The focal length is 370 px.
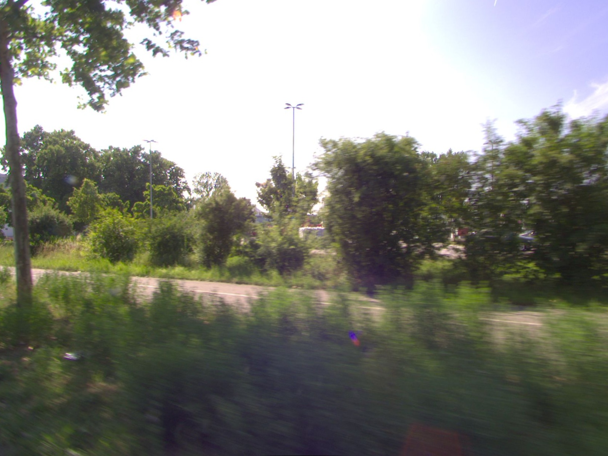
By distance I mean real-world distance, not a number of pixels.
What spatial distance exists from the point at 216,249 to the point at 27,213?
774 cm

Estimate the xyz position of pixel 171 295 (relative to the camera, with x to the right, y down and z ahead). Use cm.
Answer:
(-213, 104, 596)

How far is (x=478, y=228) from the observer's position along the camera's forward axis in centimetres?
1014

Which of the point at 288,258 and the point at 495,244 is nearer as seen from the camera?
the point at 495,244

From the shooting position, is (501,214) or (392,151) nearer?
(501,214)

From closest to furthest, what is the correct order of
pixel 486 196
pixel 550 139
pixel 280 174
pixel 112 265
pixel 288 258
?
pixel 550 139
pixel 486 196
pixel 288 258
pixel 112 265
pixel 280 174

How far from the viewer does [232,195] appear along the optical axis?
558 inches

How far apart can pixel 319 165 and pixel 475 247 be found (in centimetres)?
435

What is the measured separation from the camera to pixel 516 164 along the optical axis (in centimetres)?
873

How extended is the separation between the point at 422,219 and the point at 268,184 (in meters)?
12.4

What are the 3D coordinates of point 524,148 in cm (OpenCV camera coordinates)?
(509, -176, 866)

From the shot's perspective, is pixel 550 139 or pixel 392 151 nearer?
pixel 550 139

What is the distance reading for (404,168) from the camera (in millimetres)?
9379

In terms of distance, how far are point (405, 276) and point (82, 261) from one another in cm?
1505

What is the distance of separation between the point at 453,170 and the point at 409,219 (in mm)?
1582

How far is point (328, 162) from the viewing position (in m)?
10.1

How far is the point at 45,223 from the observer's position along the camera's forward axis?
2306 centimetres

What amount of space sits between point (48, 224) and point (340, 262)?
68.6ft

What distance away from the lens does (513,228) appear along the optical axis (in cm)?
976

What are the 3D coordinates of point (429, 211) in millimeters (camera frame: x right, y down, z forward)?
(3251, -416, 9663)

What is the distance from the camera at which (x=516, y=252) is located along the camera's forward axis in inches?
347

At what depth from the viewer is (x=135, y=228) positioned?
761 inches

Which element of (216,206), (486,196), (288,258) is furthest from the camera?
(216,206)
